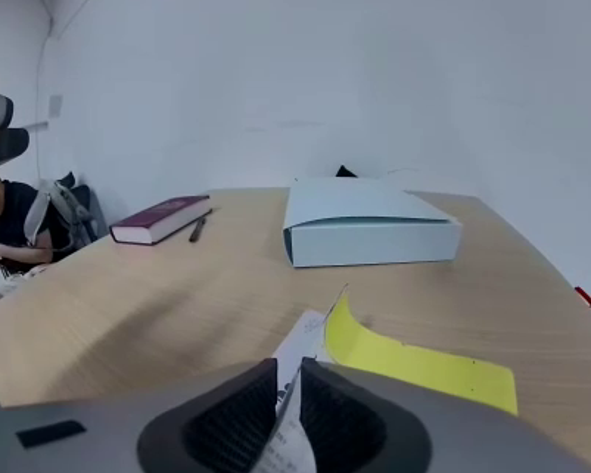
Question: The spot at pixel column 199, row 183 is less than 40 cm from camera, true?
Answer: no

Question: Tell me the distance between the camera and the yellow cover at column 419, row 363. Reply in plain English.
Answer: Estimated at 14.3 cm.

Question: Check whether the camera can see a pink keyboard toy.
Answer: no

Question: how far away is the spot at pixel column 152, row 282 from the spot at pixel column 485, row 270
Reply in plain English.
Answer: Just about 48.3 cm.

